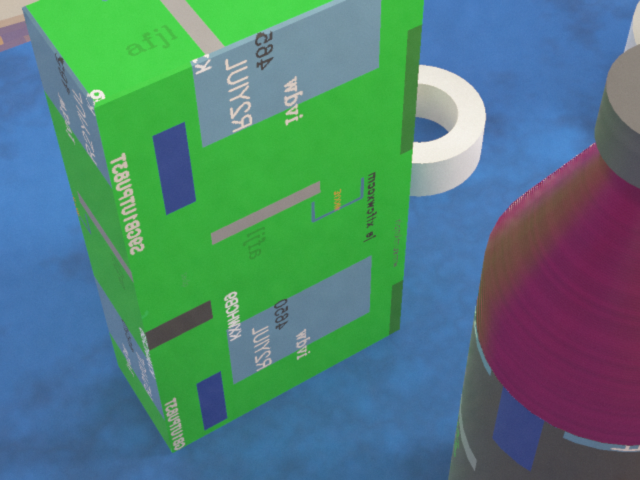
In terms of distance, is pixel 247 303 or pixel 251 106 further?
pixel 247 303

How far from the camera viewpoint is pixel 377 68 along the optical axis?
12.22 inches

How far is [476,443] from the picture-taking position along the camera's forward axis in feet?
0.998

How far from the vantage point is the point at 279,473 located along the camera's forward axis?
0.386 m

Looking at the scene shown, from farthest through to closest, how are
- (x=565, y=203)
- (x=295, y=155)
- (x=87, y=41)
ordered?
(x=295, y=155), (x=87, y=41), (x=565, y=203)

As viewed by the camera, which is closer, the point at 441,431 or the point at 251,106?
the point at 251,106

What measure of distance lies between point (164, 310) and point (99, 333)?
9.6cm

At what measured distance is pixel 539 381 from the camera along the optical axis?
0.258 metres

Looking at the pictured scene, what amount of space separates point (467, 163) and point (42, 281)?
0.542 ft

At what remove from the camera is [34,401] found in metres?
0.404

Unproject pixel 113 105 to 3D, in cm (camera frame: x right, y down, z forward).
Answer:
(-4.6, -3.0, 26.7)

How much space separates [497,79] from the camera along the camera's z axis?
49.7 centimetres

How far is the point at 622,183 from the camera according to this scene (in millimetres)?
231

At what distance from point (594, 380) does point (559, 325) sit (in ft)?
0.045

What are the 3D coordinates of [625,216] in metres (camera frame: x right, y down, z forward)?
(0.060, -0.005, 0.234)

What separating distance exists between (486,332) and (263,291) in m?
0.098

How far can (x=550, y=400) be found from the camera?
0.260 metres
